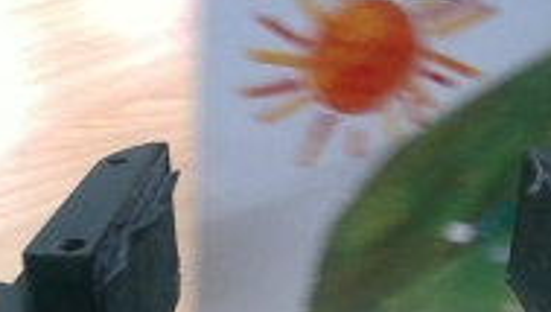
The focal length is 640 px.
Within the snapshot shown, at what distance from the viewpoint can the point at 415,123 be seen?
0.136 metres

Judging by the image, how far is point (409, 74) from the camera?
0.428 ft

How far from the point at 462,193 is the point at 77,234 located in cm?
9.6

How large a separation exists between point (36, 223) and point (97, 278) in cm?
15.8

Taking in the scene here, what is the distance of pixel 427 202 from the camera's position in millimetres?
144

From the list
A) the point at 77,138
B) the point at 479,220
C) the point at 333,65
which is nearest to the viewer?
the point at 333,65

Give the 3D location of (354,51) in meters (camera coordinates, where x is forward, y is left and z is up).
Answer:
(0.127, -0.016, 0.021)

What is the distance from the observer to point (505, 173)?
0.143m

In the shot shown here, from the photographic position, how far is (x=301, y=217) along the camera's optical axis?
14.3cm

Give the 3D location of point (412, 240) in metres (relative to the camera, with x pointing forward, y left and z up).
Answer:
(0.148, -0.033, -0.020)

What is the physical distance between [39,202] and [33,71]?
8.5 cm

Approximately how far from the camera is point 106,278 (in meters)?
0.075

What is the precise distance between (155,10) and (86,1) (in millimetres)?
36

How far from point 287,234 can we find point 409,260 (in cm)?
3.1

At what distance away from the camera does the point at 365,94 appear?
0.432 ft

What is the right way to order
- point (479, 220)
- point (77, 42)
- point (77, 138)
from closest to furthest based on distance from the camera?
point (479, 220) < point (77, 138) < point (77, 42)

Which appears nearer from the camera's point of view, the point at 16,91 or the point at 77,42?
the point at 16,91

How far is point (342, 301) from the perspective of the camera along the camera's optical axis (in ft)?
0.504

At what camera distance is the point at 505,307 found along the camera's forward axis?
0.528 feet

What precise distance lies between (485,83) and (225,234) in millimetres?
65

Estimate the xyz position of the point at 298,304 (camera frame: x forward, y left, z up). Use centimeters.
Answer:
(15.2, -0.6, -3.6)

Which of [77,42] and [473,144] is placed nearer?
[473,144]
